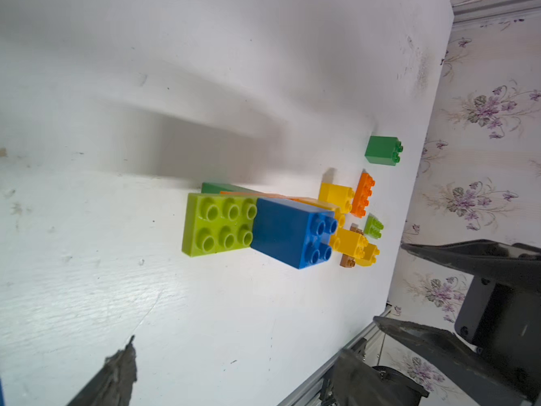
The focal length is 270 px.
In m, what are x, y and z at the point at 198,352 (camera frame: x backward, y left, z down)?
(-0.244, 0.067, 0.130)

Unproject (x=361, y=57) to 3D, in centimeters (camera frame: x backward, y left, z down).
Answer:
(-38.1, -11.6, -17.8)

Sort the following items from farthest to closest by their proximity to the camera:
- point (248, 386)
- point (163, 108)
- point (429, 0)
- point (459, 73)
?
1. point (459, 73)
2. point (429, 0)
3. point (248, 386)
4. point (163, 108)

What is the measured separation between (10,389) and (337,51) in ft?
1.29

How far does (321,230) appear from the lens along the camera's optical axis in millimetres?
161

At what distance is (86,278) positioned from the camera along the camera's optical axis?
0.502ft

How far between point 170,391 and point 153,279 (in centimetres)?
10.7

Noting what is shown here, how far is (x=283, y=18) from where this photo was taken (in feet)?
0.81

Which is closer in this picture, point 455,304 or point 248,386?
point 248,386

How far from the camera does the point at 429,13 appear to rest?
0.56m

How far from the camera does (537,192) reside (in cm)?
69.8

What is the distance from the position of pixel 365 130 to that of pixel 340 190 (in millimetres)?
128

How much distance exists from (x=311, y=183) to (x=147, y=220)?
0.704 feet

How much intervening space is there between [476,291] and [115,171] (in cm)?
26.7

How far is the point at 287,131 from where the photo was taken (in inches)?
11.19

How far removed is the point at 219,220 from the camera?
15.3 centimetres

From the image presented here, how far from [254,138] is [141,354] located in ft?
0.62

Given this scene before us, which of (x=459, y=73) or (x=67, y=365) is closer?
(x=67, y=365)

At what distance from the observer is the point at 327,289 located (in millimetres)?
452

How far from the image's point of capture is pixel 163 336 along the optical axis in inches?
8.18

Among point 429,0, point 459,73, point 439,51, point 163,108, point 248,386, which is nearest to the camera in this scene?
point 163,108

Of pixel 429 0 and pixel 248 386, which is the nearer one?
pixel 248 386

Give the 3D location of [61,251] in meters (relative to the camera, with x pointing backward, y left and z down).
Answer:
(-0.139, 0.118, 0.025)
